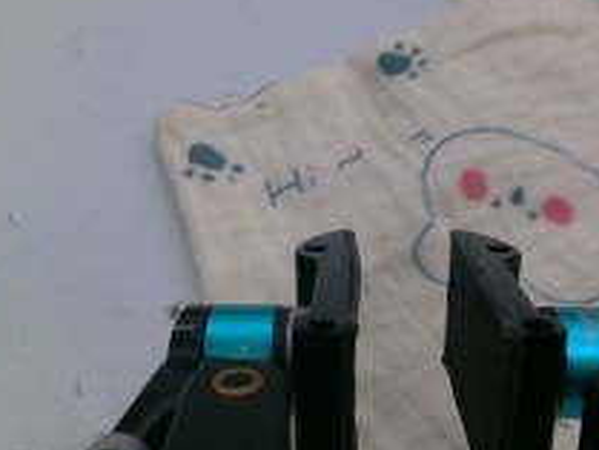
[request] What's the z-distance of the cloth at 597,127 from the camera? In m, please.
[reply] About 0.176 metres from the camera.
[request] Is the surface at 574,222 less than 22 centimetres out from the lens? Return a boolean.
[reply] true
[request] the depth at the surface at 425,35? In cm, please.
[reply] It's 20.8 centimetres away.
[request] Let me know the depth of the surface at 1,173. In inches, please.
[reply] About 7.3 inches from the camera.
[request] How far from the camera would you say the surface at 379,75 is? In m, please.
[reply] That's 0.197 metres.
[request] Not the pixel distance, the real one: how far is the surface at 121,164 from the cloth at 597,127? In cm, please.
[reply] Just about 13.7 centimetres.
